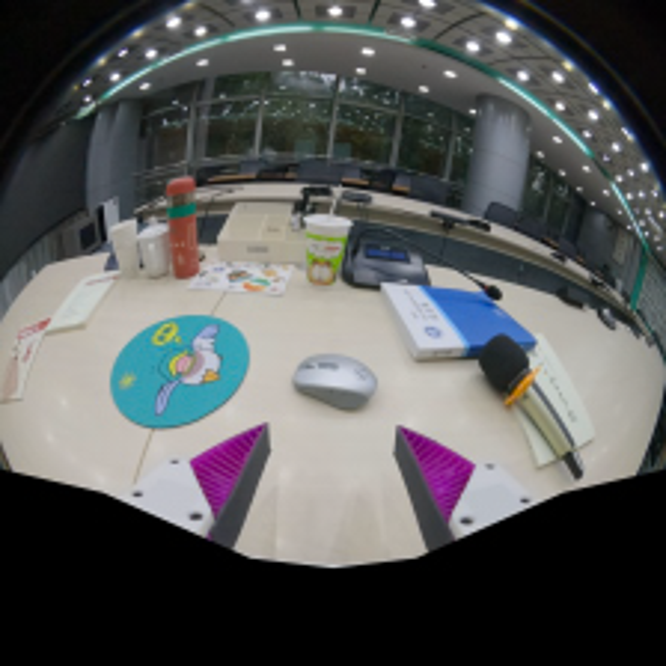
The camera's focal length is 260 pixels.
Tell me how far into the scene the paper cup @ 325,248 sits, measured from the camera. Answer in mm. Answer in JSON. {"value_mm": 456}
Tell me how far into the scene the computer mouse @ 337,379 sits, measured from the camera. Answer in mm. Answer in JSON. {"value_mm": 288}
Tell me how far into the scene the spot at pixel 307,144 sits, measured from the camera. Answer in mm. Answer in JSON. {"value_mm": 3939}
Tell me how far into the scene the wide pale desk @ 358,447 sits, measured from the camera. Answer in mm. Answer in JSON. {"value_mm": 256}
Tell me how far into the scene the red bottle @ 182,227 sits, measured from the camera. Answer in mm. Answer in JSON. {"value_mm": 440}
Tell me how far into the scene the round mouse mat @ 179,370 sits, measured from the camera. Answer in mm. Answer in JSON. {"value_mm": 301}
